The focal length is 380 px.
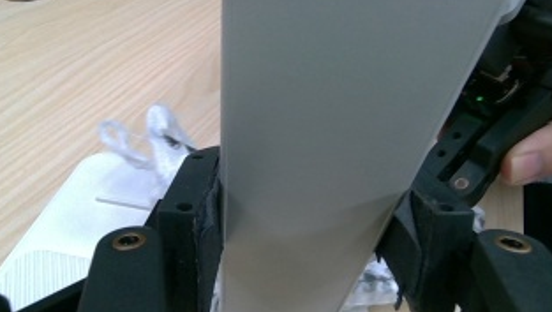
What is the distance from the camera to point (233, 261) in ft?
0.34

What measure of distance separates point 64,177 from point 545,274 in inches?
9.66

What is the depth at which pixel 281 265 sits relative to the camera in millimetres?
100

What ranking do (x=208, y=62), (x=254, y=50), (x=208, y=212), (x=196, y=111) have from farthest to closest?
1. (x=208, y=62)
2. (x=196, y=111)
3. (x=208, y=212)
4. (x=254, y=50)

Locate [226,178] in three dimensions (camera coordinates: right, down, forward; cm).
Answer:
(-1.1, 0.5, 8.3)

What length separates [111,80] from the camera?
31.2 cm

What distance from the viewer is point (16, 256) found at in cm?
19.2

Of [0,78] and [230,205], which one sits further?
[0,78]

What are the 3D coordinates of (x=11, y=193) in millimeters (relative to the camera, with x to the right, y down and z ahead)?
(-157, 22, 221)

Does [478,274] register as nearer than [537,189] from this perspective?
Yes

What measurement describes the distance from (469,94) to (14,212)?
0.802ft

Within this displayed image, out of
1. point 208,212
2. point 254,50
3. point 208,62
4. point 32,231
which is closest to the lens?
point 254,50

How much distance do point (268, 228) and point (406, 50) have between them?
0.167 ft

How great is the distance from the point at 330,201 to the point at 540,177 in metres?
0.12

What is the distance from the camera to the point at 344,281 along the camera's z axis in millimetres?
104

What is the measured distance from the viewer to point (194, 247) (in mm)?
75

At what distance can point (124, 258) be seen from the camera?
0.211ft

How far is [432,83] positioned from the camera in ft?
0.21

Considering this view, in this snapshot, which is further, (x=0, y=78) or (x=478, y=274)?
(x=0, y=78)

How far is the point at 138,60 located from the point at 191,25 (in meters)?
0.08

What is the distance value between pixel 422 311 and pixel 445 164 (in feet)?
0.33

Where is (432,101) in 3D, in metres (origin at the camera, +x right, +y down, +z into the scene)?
(0.027, -0.009, 0.066)

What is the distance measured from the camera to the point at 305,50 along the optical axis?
0.06 meters
